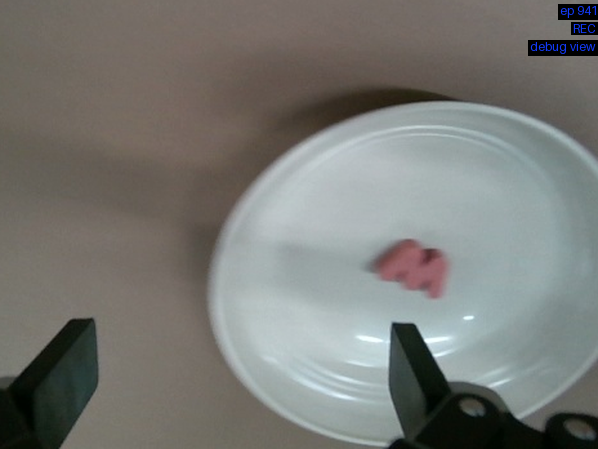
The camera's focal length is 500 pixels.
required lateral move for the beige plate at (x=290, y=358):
right
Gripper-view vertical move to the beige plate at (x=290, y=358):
down
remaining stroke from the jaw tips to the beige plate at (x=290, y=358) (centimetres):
10.3
